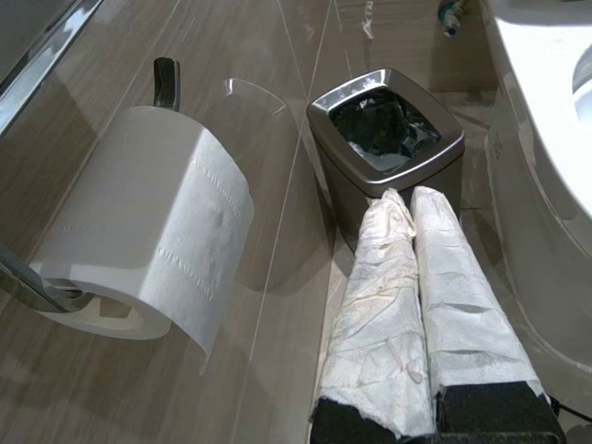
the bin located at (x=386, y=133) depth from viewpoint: 78.8 cm
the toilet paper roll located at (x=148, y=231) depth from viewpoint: 21.6 cm
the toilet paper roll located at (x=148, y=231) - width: 9.9 cm
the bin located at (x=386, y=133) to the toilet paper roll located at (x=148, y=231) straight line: 61.4 cm
